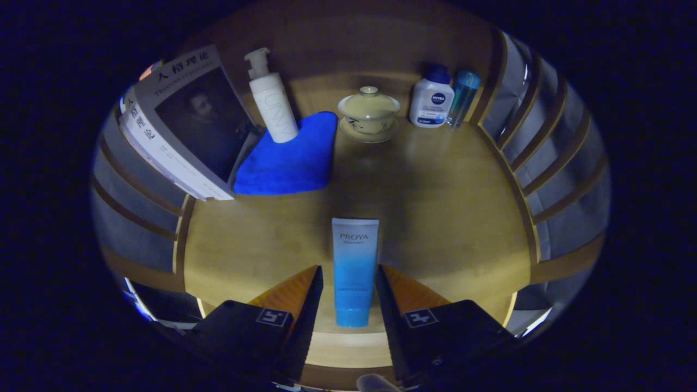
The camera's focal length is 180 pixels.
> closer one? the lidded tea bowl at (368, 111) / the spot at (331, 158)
The lidded tea bowl at (368, 111)
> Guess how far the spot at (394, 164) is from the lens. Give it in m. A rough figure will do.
0.21 m
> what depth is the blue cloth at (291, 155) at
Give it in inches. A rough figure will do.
8 in
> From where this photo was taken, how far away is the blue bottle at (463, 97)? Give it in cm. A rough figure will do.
18 cm
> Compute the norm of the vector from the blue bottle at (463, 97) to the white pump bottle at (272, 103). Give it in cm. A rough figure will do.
28 cm
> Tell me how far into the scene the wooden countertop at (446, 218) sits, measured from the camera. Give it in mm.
177 mm
